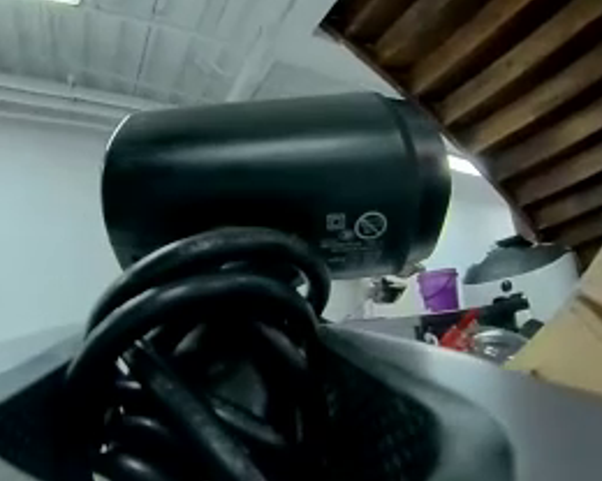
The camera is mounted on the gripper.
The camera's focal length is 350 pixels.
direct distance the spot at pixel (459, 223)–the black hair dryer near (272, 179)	4.53 meters
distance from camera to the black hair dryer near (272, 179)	0.11 meters
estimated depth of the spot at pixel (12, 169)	1.85 meters
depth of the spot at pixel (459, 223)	4.22 meters
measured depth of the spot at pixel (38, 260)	1.89 meters
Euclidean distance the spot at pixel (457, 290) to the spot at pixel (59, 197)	2.36 meters
